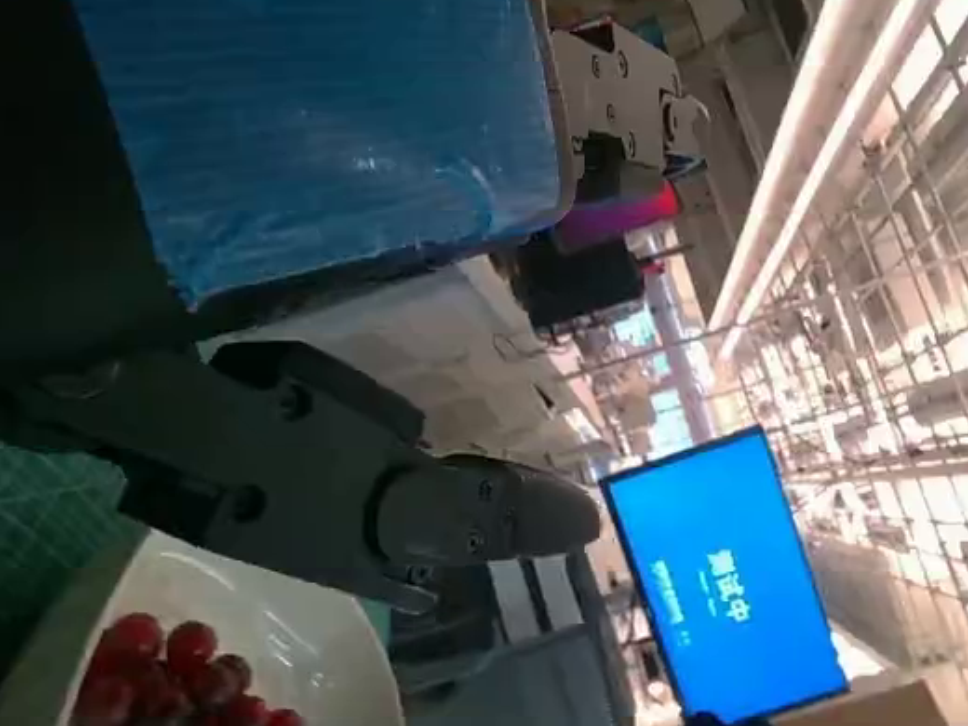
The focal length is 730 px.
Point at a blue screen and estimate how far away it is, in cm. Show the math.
Location: (723, 574)
Endpoints: (646, 610), (807, 557)
Size in the image = √((807 − 646)² + (610 − 557)²) = 169 px
Physical size ≈ 32.6 cm
Depth = focal length × physical size / size in the image = 730 × 32.6 / 169 = 140.8 cm
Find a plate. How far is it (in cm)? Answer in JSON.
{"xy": [343, 669], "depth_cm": 40.9}
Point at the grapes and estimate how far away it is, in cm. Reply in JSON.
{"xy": [194, 704], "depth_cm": 25.8}
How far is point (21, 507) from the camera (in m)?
0.266
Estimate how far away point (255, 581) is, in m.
0.365
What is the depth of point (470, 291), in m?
1.965
